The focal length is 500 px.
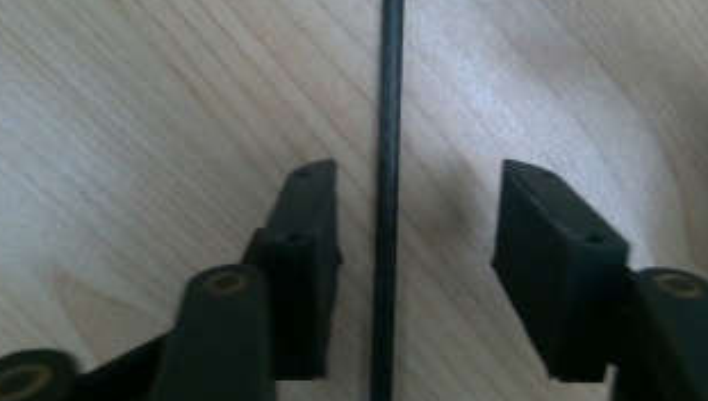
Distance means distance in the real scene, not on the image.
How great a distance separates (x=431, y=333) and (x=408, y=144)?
48 mm

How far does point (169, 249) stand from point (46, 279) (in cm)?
3.1

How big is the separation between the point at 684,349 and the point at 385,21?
0.089 meters

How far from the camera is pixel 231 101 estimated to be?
0.118 metres

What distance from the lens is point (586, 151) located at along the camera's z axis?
11.9cm

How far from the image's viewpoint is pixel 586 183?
12.0 cm

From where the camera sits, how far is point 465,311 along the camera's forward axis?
0.125 m

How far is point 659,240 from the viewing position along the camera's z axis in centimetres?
12.2

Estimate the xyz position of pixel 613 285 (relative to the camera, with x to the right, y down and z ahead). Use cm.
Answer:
(3.7, 1.2, 7.0)

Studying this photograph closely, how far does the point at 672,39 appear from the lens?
0.115m

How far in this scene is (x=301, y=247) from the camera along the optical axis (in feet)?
0.232

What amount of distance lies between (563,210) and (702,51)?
0.249 ft

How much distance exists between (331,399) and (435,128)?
73 millimetres

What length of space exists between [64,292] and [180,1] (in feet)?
0.249

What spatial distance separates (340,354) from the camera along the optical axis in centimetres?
12.6

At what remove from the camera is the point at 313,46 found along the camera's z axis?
11.6cm

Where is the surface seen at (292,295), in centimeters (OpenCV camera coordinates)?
(-0.9, 1.4, 7.4)

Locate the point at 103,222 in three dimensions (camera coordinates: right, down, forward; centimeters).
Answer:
(-6.0, 0.5, 12.2)
